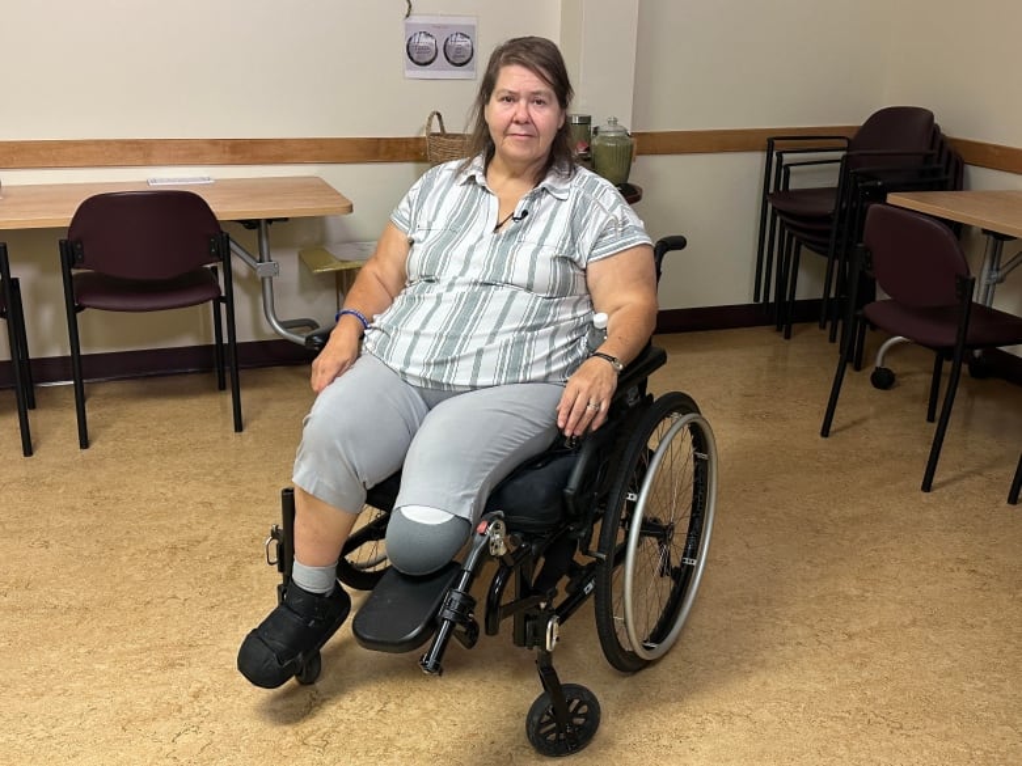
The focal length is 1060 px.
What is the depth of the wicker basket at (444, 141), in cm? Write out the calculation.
Endpoints: (436, 110), (436, 165)
True size ≈ 18.8 cm
Size in pixels = 165 − 110 = 55 px
Distance from the camera = focal length × true size ÷ size in pixels = 1060 × 18.8 ÷ 55 = 362.3 cm
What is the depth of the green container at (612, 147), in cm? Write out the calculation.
Endpoints: (613, 117), (613, 185)
True size ≈ 23.2 cm
Size in pixels = 185 − 117 = 68 px
Distance from the camera = focal length × true size ÷ size in pixels = 1060 × 23.2 ÷ 68 = 361.6 cm
